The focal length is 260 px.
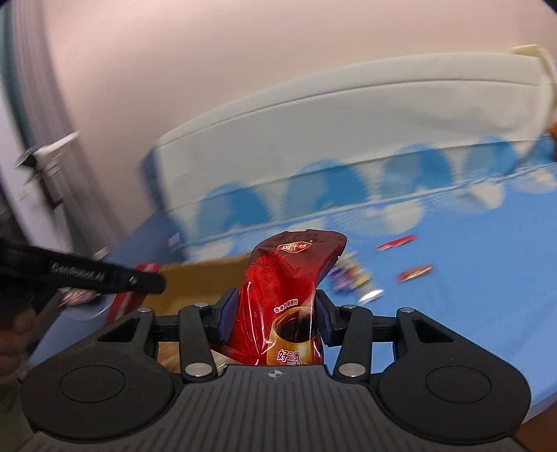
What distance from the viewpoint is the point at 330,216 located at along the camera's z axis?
767mm

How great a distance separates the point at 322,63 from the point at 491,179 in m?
0.67

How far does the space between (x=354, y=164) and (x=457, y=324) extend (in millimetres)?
520

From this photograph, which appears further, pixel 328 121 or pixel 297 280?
pixel 328 121

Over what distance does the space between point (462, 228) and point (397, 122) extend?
35.1 cm

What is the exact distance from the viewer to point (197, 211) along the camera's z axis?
83.7cm

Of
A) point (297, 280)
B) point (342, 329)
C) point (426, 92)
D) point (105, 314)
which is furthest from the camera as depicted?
point (426, 92)

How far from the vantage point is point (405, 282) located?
47.0 cm

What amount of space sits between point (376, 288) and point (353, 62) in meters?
0.73

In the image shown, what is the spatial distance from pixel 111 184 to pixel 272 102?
885 mm

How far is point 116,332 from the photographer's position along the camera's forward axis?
0.07 metres

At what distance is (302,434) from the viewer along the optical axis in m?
0.04

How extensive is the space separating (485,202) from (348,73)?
533mm

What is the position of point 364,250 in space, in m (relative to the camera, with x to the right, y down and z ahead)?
(0.210, 0.042, 0.600)

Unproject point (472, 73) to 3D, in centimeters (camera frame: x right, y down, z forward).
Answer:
(62.3, -50.9, 53.4)

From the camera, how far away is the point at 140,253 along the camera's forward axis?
69.3 centimetres

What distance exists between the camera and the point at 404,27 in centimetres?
61.0

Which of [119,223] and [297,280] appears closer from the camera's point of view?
[297,280]

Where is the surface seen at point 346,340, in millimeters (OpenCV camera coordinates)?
(21, 32, 72)

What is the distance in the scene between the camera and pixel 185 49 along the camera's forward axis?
2.438 ft

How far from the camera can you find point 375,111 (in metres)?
0.65

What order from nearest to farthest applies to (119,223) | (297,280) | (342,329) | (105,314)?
(342,329) < (297,280) < (105,314) < (119,223)

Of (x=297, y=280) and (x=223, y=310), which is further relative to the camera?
(x=297, y=280)
